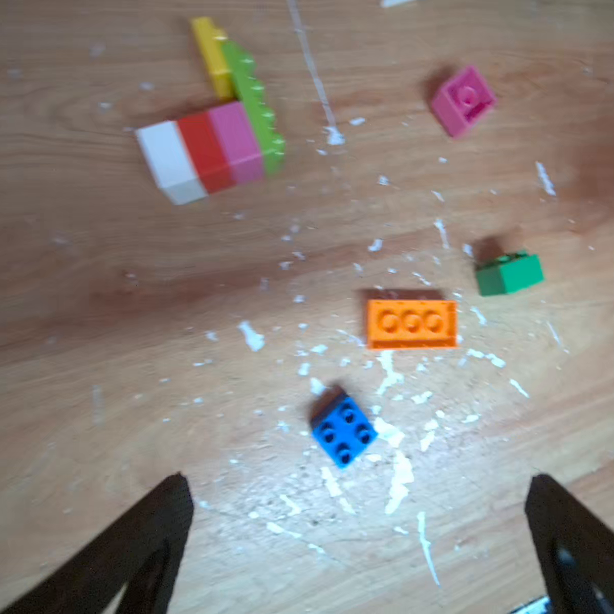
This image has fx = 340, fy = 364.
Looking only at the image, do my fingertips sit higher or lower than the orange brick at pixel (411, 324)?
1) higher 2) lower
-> 2
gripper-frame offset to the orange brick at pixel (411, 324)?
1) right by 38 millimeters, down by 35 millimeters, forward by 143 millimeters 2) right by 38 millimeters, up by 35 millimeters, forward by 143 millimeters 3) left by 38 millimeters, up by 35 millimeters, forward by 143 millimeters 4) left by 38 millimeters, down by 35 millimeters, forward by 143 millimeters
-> 1
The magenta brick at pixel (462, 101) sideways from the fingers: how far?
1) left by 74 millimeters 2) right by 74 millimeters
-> 2
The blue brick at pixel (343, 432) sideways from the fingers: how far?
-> Left by 8 millimeters.
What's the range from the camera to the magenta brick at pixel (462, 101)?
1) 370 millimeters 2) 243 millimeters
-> 2
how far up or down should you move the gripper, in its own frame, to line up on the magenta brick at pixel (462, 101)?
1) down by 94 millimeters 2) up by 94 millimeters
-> 2
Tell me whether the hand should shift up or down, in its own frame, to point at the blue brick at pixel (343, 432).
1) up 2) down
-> 2
